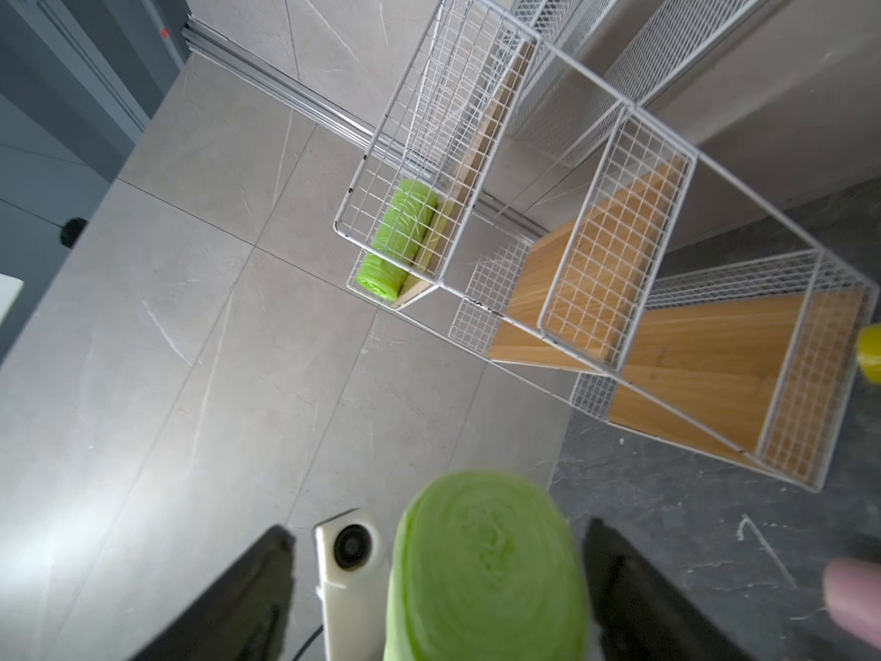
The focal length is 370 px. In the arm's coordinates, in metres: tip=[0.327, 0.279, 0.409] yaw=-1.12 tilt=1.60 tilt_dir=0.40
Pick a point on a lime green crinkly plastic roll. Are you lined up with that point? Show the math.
Lime green crinkly plastic roll: at (486, 579)
Where the gripper would land if it went straight down: (449, 542)
Error right in the image ~ 0.006 m
Error up in the image ~ -0.010 m
Image right, in the arm's axes = (cos(yaw), sin(yaw)) = (cos(-1.12), sin(-1.12)) = (0.436, -0.900)
Image up, in the arm's axes = (-sin(yaw), cos(yaw)) = (0.900, 0.436)
Move = error right * image right + error up * image up = 0.006 * (0.436, -0.900) + (-0.010) * (0.900, 0.436) = (-0.006, -0.010) m
Goal = tip + move = (0.327, 0.279) + (-0.006, -0.010) = (0.321, 0.269) m
Length of the move = sqrt((-0.006)**2 + (-0.010)**2) = 0.012 m
Lined up (within 0.02 m)? 0.012 < 0.02, so yes
